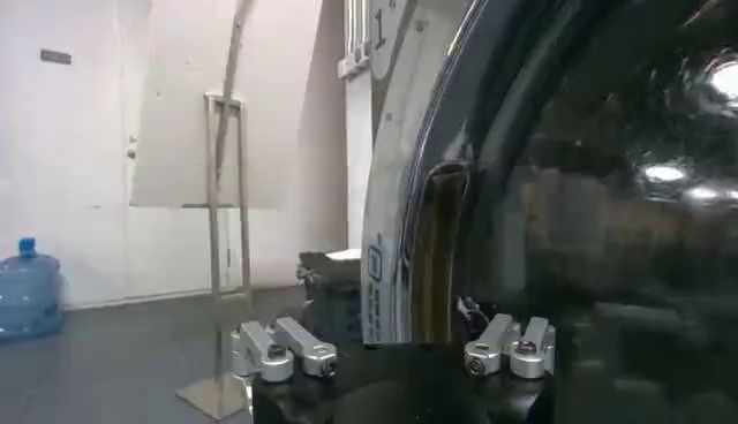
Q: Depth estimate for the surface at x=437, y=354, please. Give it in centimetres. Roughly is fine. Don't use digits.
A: fifteen centimetres
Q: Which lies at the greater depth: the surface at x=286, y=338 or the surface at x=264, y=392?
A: the surface at x=286, y=338
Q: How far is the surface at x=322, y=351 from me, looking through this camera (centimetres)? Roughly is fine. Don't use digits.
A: fourteen centimetres
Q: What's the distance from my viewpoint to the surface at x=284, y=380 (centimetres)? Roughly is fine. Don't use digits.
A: thirteen centimetres
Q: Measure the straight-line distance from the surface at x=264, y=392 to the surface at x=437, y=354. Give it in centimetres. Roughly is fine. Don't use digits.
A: seven centimetres
